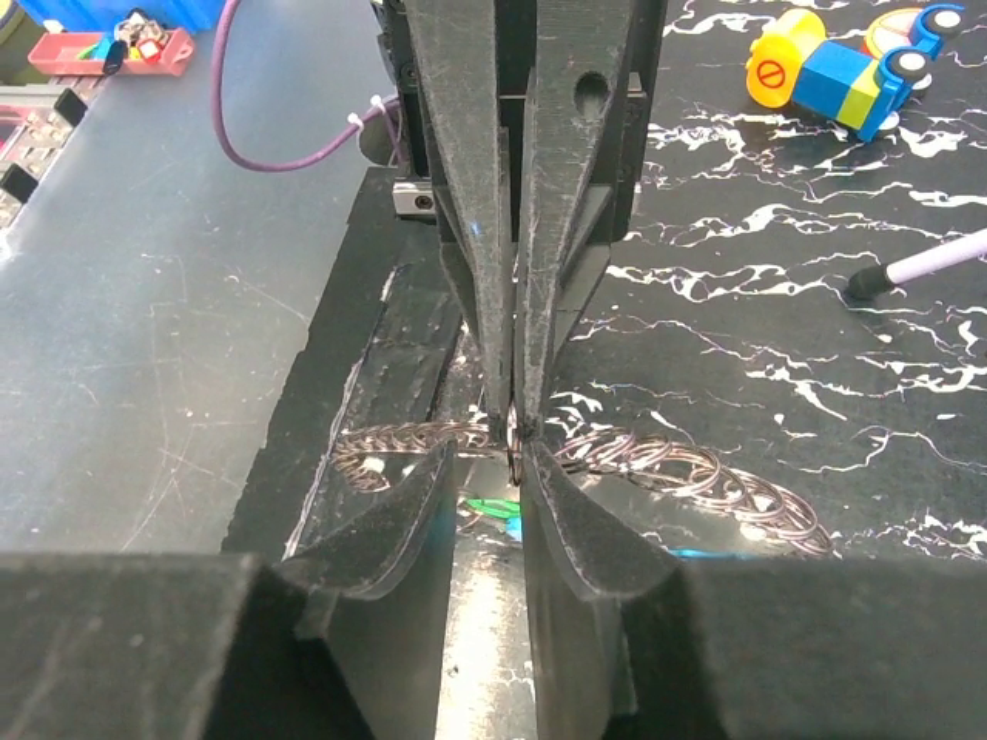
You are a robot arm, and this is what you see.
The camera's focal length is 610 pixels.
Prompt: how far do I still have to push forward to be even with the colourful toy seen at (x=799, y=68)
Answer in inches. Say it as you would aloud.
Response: fifteen inches

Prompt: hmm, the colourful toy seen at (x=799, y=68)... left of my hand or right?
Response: right

